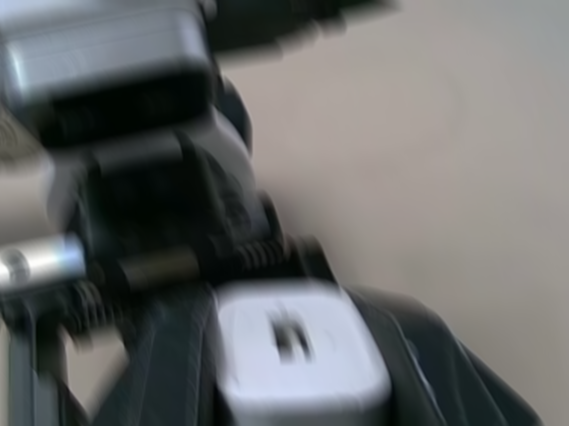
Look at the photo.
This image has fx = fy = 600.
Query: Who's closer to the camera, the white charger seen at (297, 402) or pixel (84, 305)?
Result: the white charger seen at (297, 402)
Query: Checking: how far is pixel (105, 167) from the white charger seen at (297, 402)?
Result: 10.6 cm
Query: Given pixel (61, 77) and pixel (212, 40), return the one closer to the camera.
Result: pixel (61, 77)
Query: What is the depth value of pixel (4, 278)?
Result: 14.3 cm
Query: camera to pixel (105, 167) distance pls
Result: 15.6 cm
